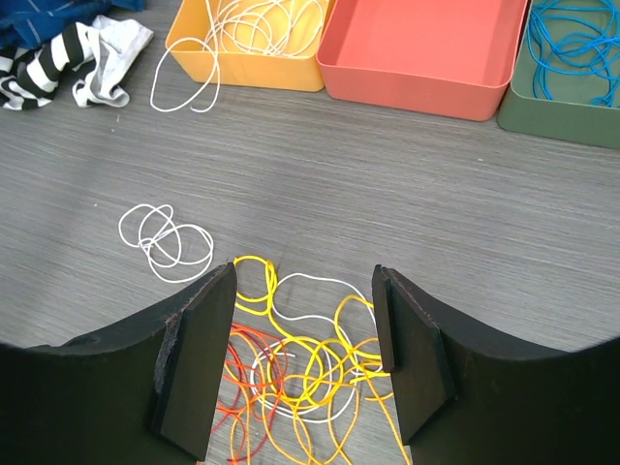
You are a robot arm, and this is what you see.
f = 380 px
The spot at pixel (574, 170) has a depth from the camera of 0.35 metres.
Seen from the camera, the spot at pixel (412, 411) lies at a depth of 0.10 metres.
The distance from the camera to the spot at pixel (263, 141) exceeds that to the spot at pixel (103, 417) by 0.37 metres.
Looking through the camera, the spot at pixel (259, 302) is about 0.38 metres away.
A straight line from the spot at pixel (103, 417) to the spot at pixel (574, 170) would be 0.41 metres long.
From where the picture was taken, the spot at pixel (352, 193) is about 0.39 metres away.
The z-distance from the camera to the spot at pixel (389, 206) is 0.38 metres.
